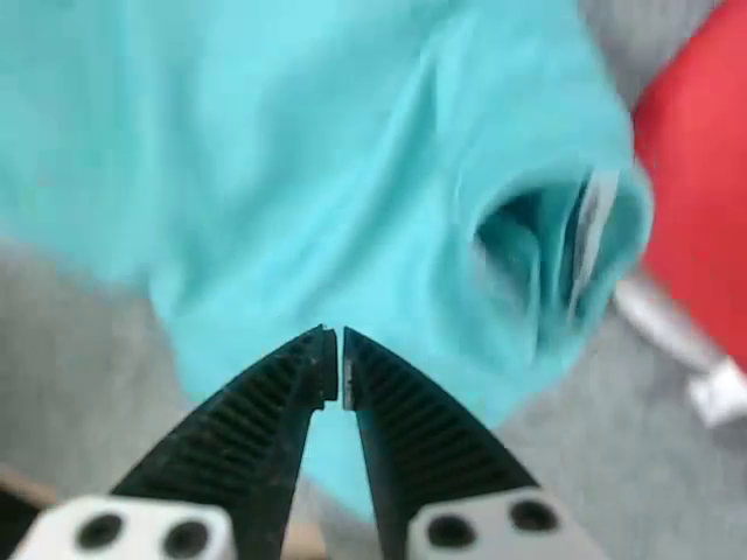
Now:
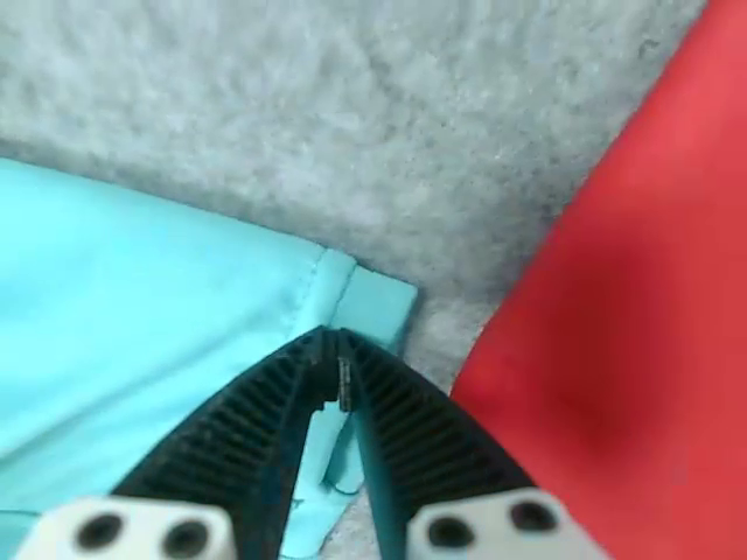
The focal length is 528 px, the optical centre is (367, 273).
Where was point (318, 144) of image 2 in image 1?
out of view
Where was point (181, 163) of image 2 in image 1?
out of view
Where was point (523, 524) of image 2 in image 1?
on the gripper
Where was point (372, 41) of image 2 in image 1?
out of view
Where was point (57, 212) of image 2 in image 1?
out of view
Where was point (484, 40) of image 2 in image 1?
out of view
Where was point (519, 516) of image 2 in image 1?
on the gripper
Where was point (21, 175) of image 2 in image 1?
out of view
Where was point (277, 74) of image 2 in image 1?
out of view
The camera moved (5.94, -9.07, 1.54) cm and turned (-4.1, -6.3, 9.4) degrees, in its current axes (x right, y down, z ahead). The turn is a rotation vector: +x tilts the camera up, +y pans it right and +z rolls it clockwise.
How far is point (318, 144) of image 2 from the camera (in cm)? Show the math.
Same point in image 1: out of view, so can't triangulate
Depth by eye ≈ 11.9 cm
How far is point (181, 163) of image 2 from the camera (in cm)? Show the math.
Same point in image 1: out of view, so can't triangulate
Depth by eye ≈ 12.3 cm
